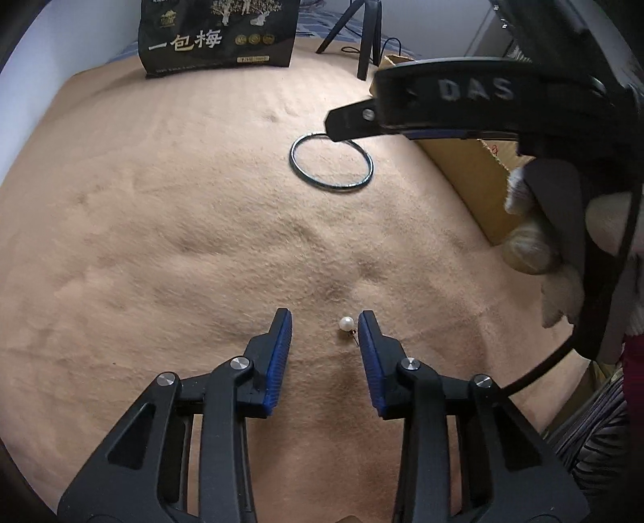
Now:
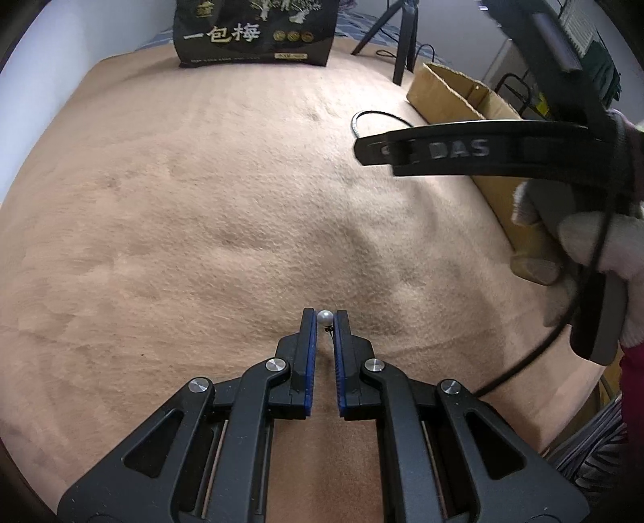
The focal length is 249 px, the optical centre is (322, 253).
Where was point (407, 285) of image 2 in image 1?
[367, 281]
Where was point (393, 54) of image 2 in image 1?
[358, 50]
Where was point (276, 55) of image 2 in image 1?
[238, 59]
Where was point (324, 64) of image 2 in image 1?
[287, 65]
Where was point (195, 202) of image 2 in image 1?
[156, 213]
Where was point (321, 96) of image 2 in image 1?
[281, 97]
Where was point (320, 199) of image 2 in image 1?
[275, 199]
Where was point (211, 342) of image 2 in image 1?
[174, 347]
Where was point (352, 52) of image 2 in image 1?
[317, 51]
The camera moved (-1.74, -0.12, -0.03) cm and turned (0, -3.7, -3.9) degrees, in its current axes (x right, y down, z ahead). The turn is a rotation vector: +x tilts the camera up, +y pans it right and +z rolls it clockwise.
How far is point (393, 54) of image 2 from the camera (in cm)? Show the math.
In image 1: (358, 50)
Lens distortion: too large to triangulate
Depth by eye ≈ 40.3 cm
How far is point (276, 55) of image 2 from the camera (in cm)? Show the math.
In image 1: (238, 59)
Lens distortion: too large to triangulate
Depth by eye ≈ 26.5 cm
